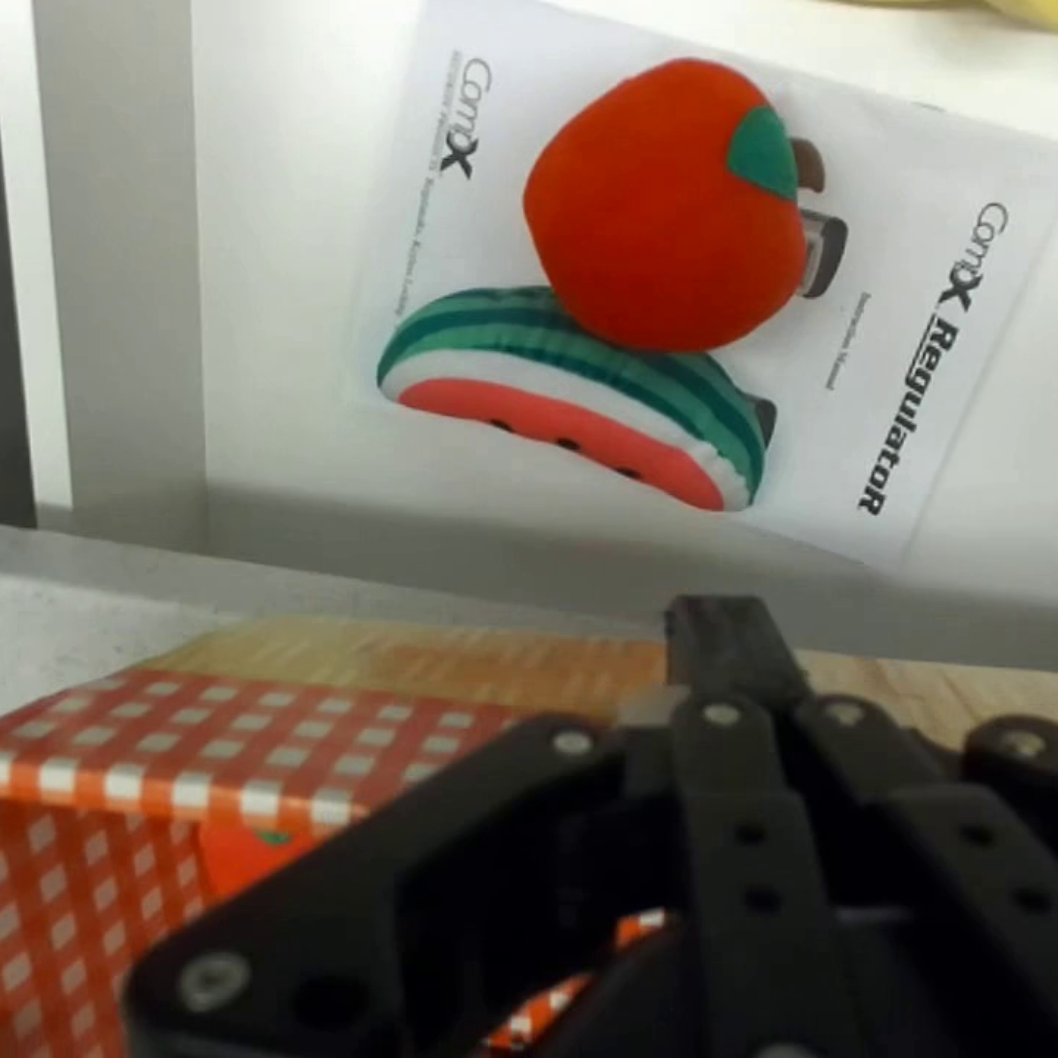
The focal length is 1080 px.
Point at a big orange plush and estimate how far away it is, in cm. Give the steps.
Pixel: (664, 174)
Opposite edges: (615, 87), (728, 341)
Apparent size = sqrt((728 - 615)**2 + (341 - 87)**2) = 278 px
Actual size ~ 7.8 cm
Depth = focal length * actual size / apparent size = 1080 * 7.8 / 278 = 30.3 cm
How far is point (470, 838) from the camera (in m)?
0.104
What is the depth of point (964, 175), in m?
0.345
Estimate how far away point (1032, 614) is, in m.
0.393
